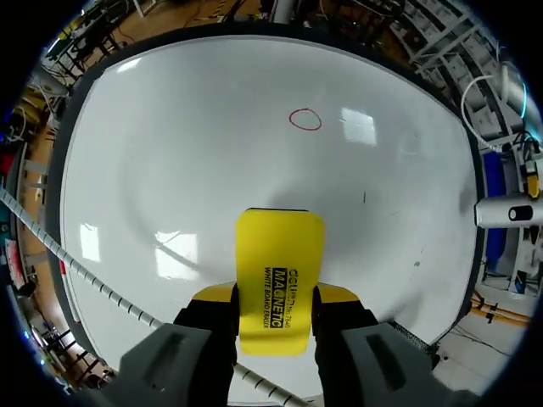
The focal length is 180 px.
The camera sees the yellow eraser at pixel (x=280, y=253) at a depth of 9.0 cm.
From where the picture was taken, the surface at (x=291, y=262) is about 9.0 cm away.
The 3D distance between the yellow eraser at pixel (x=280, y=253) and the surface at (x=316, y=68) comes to 23.5 cm.
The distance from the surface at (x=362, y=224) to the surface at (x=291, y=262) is 12.5 cm.
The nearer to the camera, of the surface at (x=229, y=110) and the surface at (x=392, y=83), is the surface at (x=229, y=110).
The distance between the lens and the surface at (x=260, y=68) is 17.1 cm.
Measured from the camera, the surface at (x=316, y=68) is 18.1 cm away.
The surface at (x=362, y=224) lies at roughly 17.9 cm from the camera.
